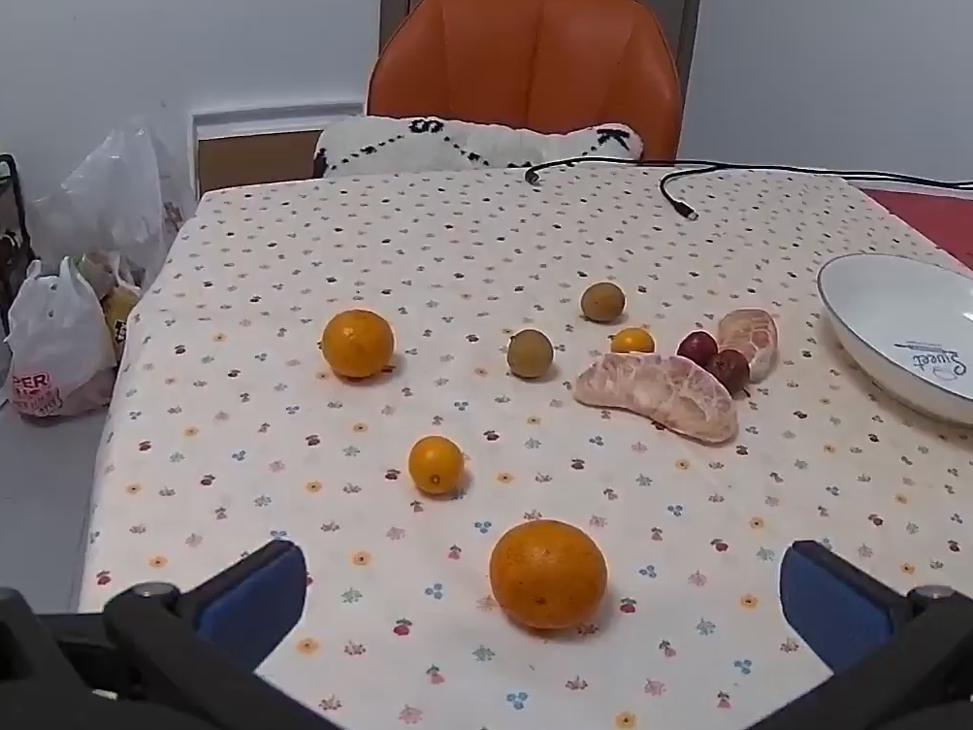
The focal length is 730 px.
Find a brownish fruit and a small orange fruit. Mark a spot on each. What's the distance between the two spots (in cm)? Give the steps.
Brownish fruit: at (604, 299), depth ≈ 45.6 cm
Small orange fruit: at (545, 566), depth ≈ 25.2 cm
Gap across the image ≈ 12.2 cm
Depth gap = 45.6 - 25.2 = 20.4 cm
Distance = √(gap across the image² + depth gap²) = √(12.2² + 20.4²) = 23.8 cm
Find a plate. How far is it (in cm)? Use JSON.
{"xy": [944, 343], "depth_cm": 48.5}
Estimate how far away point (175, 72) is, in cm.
151.1
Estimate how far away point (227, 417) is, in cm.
34.8
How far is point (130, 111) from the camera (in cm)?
151.7
